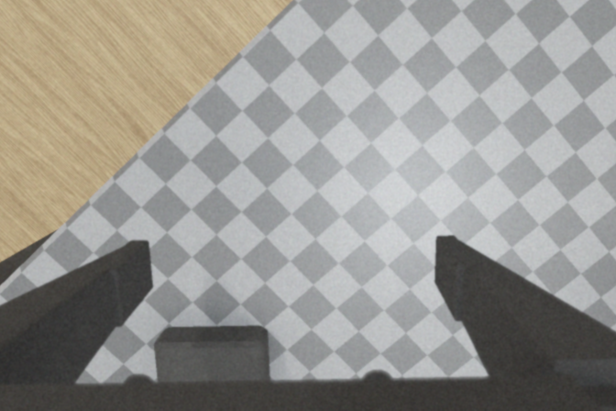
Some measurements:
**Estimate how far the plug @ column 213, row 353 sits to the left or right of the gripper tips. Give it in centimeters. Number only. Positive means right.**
-2.9

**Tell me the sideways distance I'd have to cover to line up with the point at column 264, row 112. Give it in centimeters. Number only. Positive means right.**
-1.1

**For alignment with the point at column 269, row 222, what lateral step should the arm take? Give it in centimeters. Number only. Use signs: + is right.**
-1.0

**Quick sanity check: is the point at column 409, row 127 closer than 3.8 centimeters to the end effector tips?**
No

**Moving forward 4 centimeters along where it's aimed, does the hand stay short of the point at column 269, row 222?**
No

